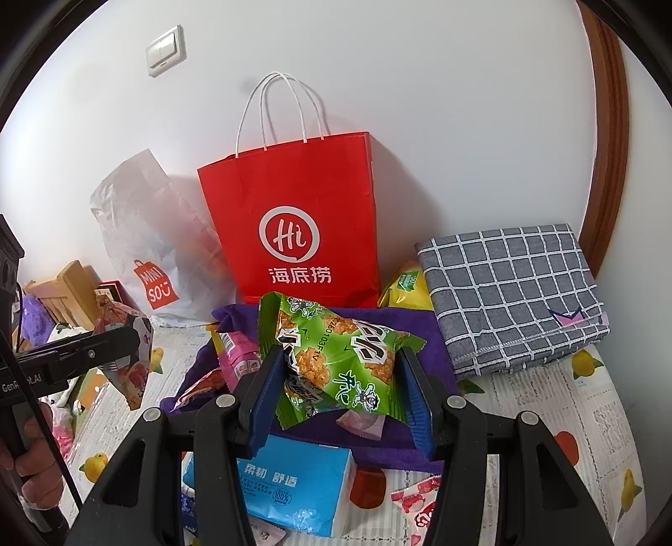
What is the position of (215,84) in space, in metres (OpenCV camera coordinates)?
(-0.202, -0.322, 0.285)

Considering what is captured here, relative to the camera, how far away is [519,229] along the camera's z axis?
0.365 metres

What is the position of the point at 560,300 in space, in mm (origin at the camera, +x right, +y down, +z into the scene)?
(360, 25, 312)

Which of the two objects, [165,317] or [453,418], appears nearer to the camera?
[453,418]

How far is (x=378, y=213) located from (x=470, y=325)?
0.226 m

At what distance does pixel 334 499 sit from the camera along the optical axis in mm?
154

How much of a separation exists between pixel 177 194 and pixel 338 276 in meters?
0.294

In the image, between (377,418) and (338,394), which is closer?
(338,394)

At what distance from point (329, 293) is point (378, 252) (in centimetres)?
12.9

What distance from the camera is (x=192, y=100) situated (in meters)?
0.298

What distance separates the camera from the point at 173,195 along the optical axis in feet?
1.082

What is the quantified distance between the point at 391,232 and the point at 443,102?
235mm

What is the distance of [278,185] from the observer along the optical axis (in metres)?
0.292

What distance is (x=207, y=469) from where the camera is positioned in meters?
0.044

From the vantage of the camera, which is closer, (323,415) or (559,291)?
(323,415)

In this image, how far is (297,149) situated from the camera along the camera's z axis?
0.266m

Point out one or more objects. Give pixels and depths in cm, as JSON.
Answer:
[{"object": "purple cloth", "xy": [433, 357], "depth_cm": 29.5}, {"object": "green snack packet", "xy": [336, 361], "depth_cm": 9.8}, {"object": "yellow packet", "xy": [408, 290], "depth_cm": 37.8}, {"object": "blue tissue pack", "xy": [294, 487], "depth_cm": 16.3}, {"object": "folded grey checked cloth", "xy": [513, 290], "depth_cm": 33.7}, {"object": "red paper bag", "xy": [303, 219], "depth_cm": 31.5}]

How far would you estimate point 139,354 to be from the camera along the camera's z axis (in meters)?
0.131
